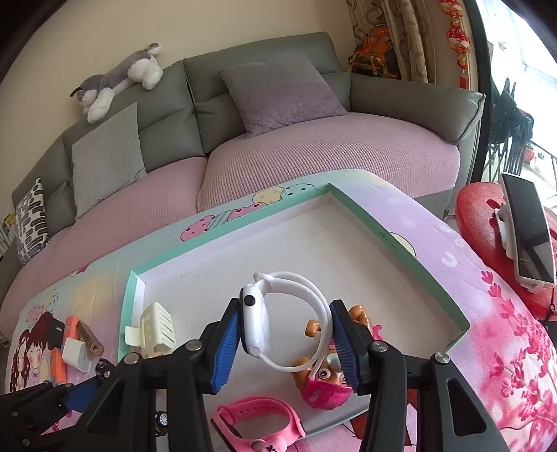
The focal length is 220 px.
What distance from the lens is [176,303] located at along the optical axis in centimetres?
21.8

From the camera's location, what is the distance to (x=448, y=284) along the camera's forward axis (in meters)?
0.154

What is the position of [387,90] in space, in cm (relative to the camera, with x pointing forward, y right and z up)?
(71.7, 45.3, 59.0)

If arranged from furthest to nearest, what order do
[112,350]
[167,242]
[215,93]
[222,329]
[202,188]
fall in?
[215,93] > [202,188] > [167,242] > [112,350] > [222,329]

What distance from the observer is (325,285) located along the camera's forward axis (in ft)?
0.639

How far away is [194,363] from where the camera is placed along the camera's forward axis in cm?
6.5

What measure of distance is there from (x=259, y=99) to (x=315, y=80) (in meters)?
0.255

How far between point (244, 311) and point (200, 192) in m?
0.484

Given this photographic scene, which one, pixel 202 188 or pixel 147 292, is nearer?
pixel 147 292

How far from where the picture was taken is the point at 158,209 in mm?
467

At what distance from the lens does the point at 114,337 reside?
0.195 m

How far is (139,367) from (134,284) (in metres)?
0.224

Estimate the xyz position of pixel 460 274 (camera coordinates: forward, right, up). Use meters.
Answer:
(0.158, 0.181, -0.043)

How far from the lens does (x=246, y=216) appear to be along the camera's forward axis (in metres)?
0.263

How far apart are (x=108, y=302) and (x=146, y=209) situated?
0.290m

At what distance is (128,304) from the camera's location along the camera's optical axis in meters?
0.204

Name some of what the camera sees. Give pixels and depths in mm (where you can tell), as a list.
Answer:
- pink silicone watch band (258, 422)
- grey sofa (271, 47)
- white smartwatch (254, 323): 97 mm

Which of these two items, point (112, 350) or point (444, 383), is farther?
point (112, 350)
